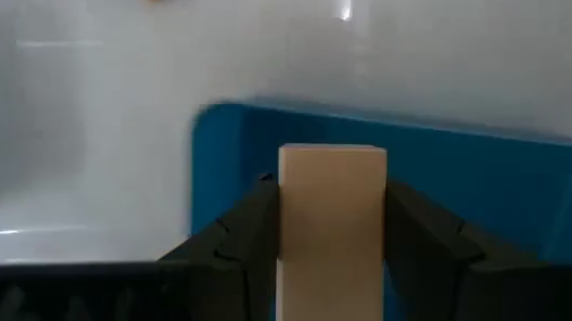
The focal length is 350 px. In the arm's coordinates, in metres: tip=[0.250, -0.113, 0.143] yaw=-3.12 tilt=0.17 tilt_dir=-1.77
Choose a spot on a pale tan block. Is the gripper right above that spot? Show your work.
Pale tan block: pixel (331, 215)
Going straight down, the gripper lands at: (329, 190)
Error right in the image: about -0.001 m
Error up in the image: about -0.003 m
Image right, in the arm's axes = (cos(yaw), sin(yaw)) = (cos(-3.12), sin(-3.12)) = (-1.000, -0.022)
Image up, in the arm's axes = (-sin(yaw), cos(yaw)) = (0.022, -1.000)
Move = error right * image right + error up * image up = -0.001 * (-1.000, -0.022) + (-0.003) * (0.022, -1.000) = (0.001, 0.003) m
Target = tip + move = (0.250, -0.113) + (0.001, 0.003) = (0.251, -0.110) m
Length of the move = sqrt(0.001^2 + 0.003^2) = 0.003 m
Lined up (within 0.02 m)? 0.003 < 0.02, so yes
